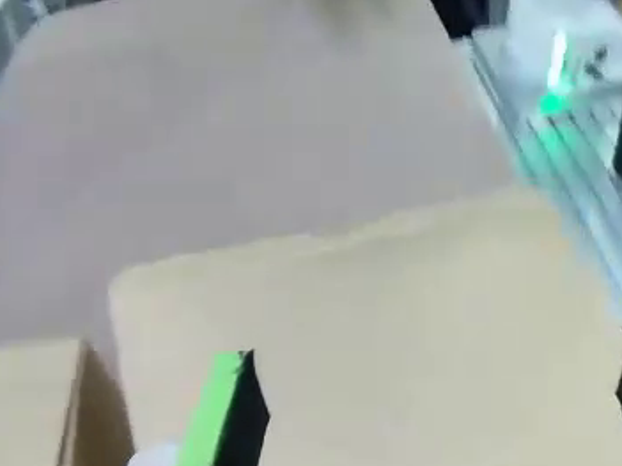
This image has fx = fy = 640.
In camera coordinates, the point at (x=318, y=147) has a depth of 0.58m.
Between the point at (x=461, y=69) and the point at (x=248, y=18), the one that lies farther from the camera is the point at (x=248, y=18).
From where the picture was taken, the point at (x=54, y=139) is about 0.66m away.
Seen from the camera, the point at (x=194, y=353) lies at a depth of 0.36m.
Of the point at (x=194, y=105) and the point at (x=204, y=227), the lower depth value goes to the point at (x=204, y=227).
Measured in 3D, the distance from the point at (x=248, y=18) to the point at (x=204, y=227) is 0.37m.
